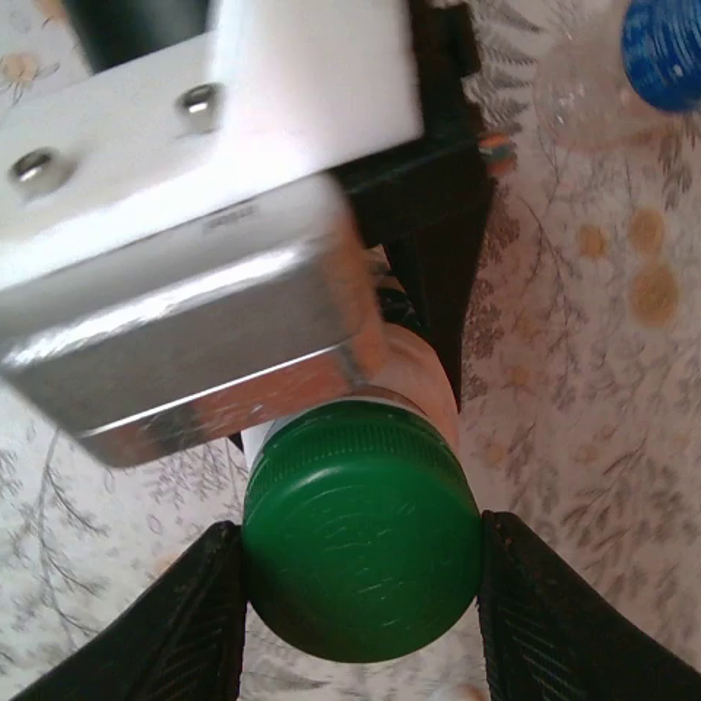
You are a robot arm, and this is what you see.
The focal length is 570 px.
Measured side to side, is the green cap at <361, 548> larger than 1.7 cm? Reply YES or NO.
YES.

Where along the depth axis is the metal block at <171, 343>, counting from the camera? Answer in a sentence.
The metal block at <171, 343> has a depth from the camera of 5.7 cm.

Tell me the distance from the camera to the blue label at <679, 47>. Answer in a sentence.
The estimated depth of the blue label at <679, 47> from the camera is 22.6 cm.

